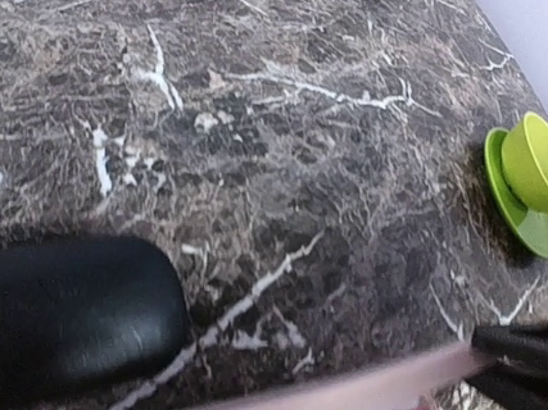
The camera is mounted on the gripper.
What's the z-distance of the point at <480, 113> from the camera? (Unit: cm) I'd say 46.3 centimetres.
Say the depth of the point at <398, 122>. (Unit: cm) The point at <398, 122> sits about 36.3 centimetres away.
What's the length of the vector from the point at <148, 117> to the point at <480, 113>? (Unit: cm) Around 38.3 centimetres.
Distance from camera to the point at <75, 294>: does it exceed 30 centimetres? Nope.
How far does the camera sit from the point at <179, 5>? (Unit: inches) Approximately 11.5 inches.
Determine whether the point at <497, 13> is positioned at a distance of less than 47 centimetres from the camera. Nope.
